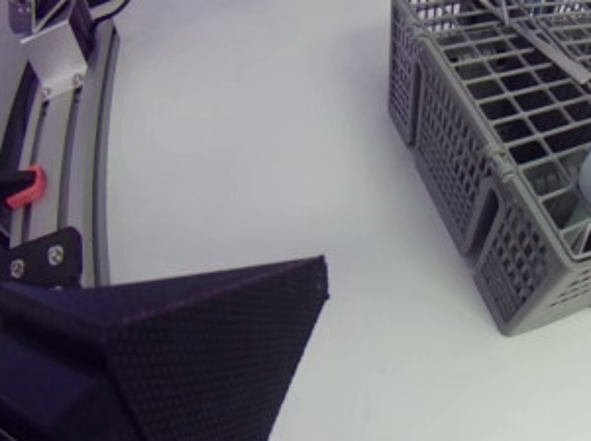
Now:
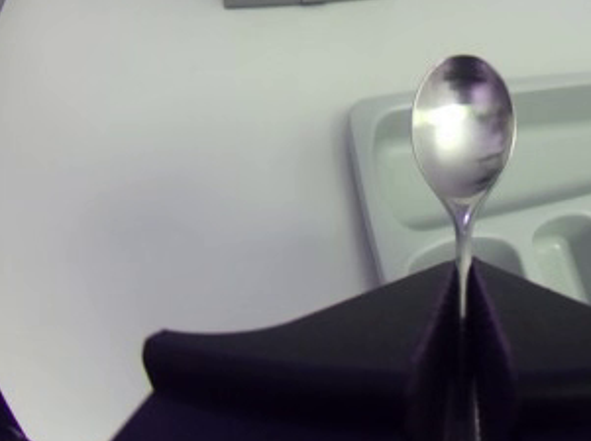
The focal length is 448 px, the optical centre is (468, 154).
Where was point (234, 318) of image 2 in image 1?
out of view
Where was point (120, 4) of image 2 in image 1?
[342, 349]
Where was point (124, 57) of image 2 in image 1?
[405, 434]
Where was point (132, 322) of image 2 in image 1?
out of view
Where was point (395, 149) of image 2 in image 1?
out of view
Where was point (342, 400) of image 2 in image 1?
on the gripper
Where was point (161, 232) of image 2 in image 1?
out of view
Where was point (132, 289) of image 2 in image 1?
out of view
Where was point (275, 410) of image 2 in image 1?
on the gripper
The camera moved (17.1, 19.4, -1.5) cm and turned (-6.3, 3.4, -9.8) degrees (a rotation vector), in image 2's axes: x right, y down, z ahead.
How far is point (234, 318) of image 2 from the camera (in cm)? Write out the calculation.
In image 1: out of view, so can't triangulate
Depth by eye ≈ 19.6 cm
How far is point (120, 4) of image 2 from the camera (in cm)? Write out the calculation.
In image 1: (342, 349)
Lens distortion: too large to triangulate
Depth by eye ≈ 26.2 cm
